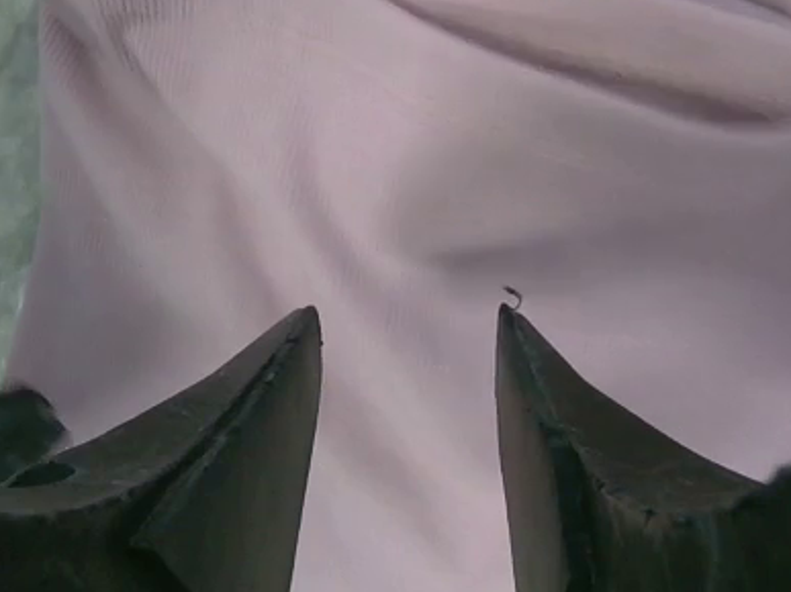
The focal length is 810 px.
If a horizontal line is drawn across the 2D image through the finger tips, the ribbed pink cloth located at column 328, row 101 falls above it.
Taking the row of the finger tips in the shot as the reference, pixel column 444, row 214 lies above it.
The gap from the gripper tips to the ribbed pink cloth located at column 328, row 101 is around 6.6 centimeters.
